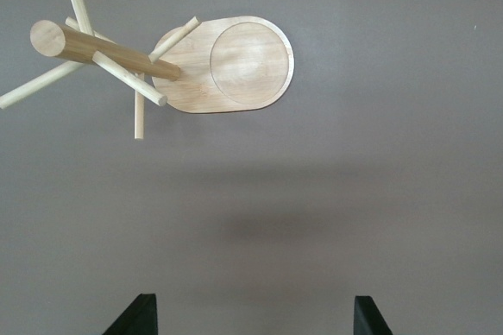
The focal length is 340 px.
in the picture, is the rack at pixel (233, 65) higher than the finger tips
Yes
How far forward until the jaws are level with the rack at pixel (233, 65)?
34.5 centimetres
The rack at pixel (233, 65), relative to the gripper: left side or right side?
Left
